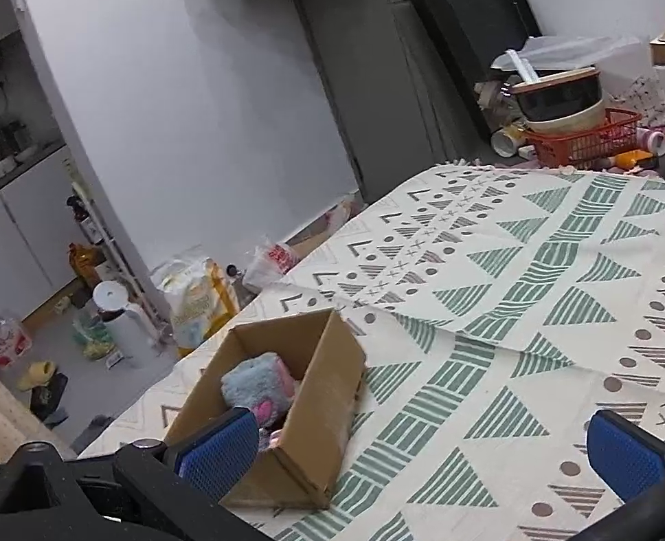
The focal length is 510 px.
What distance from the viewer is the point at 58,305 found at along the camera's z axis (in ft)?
7.805

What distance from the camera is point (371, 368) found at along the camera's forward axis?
58.4cm

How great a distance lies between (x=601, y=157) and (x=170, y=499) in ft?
2.864

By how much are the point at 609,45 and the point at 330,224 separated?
48.59 inches

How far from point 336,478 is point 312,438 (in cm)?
5.2

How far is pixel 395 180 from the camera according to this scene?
73.95 inches

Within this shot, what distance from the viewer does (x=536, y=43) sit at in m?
1.011

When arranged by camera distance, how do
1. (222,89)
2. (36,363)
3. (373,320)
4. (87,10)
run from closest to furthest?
1. (373,320)
2. (87,10)
3. (222,89)
4. (36,363)

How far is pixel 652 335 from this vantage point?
1.420ft

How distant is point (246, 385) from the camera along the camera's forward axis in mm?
524

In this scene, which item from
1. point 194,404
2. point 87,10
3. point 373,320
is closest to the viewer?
point 194,404

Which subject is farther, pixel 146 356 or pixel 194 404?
pixel 146 356

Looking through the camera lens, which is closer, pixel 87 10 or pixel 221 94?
pixel 87 10

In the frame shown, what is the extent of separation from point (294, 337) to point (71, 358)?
174.7 cm

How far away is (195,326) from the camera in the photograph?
150.6cm

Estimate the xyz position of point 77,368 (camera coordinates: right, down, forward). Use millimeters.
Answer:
(-1022, 367, 1832)

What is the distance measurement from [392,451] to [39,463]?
0.418 m

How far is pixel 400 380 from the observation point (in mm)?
543

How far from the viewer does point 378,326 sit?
624 mm

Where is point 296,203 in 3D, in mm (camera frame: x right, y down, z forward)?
(-135, -244, 1878)

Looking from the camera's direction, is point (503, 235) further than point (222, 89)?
No

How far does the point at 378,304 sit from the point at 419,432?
0.240m

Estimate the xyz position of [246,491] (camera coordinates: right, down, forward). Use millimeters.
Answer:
(-86, 204, 445)
